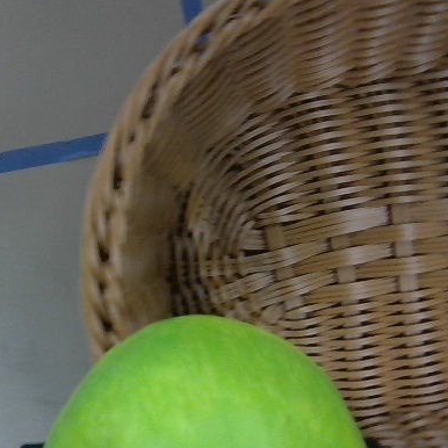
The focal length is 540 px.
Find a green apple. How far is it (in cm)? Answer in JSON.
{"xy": [206, 432], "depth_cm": 13.5}
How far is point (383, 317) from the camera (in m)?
0.272
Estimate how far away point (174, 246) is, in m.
0.267
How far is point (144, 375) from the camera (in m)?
0.140
